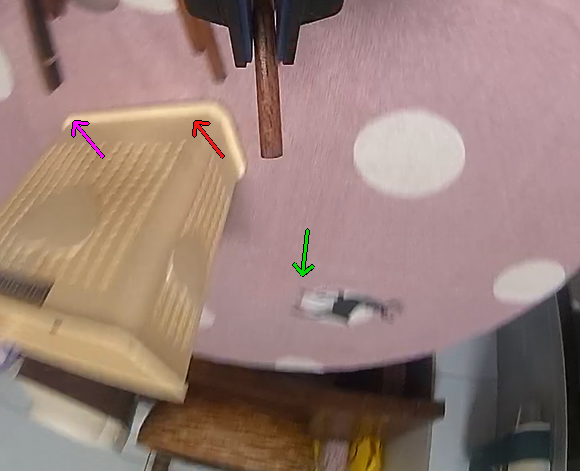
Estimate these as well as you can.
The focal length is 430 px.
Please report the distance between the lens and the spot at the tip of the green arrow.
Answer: 38.0 cm.
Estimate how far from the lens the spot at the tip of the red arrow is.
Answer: 23.8 cm.
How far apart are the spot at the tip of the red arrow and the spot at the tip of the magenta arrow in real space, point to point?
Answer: 10.3 cm.
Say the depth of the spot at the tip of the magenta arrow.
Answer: 26.7 cm.
